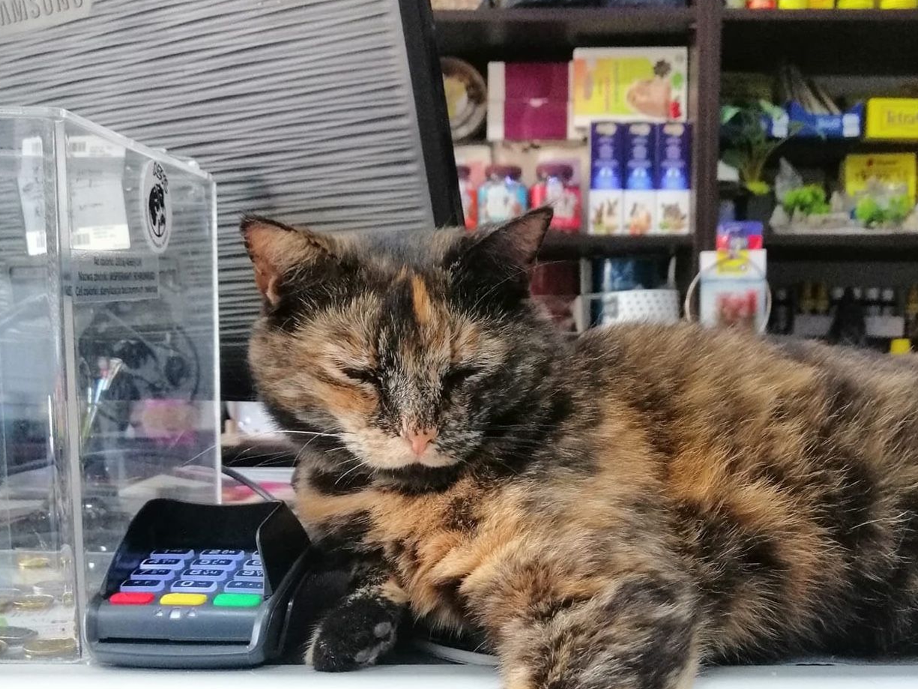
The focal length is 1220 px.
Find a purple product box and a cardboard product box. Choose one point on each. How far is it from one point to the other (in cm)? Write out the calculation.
Purple product box: pixel (672, 178), depth ~ 171.6 cm
Cardboard product box: pixel (629, 85), depth ~ 173.0 cm
Offset across the image ~ 14.8 cm
Depth offset = 173.0 - 171.6 = 1.4 cm
Total distance = sqrt(offset across the image**2 + depth offset**2) = sqrt(14.8**2 + 1.4**2) = 14.9 cm
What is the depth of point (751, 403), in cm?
80.2
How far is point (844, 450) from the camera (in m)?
0.79
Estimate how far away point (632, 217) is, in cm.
172.5
